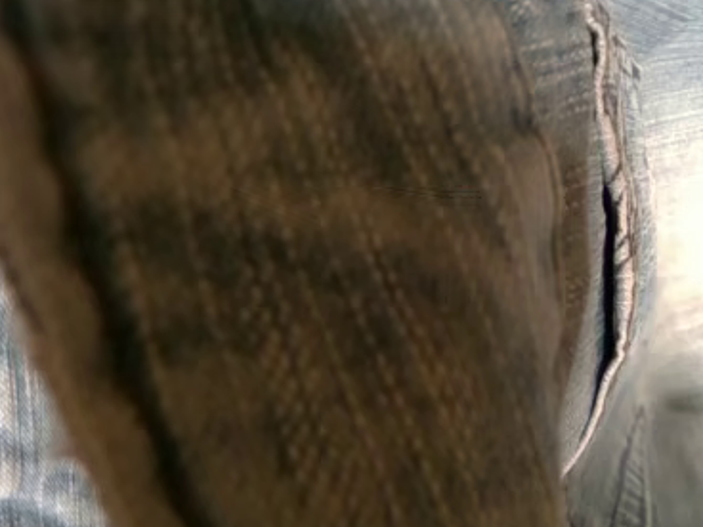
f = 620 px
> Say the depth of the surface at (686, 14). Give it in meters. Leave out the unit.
0.234
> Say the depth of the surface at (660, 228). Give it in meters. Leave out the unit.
0.239
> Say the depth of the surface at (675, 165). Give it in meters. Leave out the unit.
0.238
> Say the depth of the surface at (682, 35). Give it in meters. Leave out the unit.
0.235
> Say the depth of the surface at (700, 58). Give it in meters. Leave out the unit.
0.235
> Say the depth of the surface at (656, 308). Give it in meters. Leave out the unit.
0.241
